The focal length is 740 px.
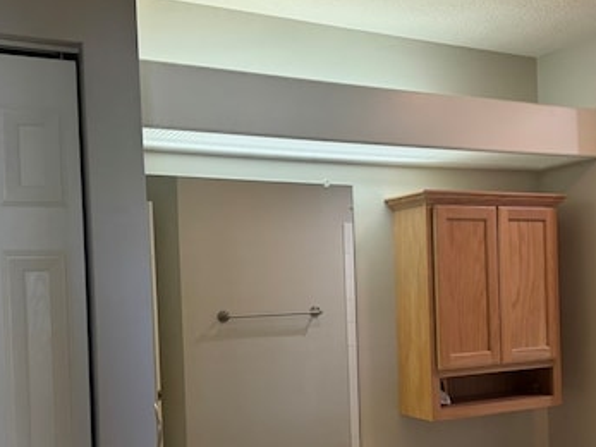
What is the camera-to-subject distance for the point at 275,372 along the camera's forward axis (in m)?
2.58

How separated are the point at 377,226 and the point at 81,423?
1448mm

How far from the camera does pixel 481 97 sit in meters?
3.02

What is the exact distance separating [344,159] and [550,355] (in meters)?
1.12

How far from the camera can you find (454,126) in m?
2.65

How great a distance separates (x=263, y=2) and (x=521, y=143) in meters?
1.05

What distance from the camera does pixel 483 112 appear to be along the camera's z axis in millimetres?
2707

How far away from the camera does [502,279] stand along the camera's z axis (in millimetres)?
2748

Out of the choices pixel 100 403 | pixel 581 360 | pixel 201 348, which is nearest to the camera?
pixel 100 403

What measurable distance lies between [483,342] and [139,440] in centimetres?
146

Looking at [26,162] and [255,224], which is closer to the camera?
[26,162]

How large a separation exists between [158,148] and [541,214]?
147cm

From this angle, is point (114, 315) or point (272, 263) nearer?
point (114, 315)

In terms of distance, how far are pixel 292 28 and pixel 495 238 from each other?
3.47 ft

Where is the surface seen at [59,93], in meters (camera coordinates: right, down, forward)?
(-0.53, -0.28, 1.74)

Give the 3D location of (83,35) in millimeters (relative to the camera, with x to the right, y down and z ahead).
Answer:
(-470, -411, 1739)

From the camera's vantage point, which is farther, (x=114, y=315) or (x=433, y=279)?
(x=433, y=279)

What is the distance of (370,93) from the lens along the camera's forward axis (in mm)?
2539

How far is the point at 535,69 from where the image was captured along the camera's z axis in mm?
3215

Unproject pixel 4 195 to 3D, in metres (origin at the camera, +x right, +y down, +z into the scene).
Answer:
(-0.63, -0.06, 1.69)

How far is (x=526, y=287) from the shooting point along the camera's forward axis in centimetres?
280

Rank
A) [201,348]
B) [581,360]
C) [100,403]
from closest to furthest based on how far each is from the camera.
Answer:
[100,403], [201,348], [581,360]

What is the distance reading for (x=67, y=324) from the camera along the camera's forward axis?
1.70m
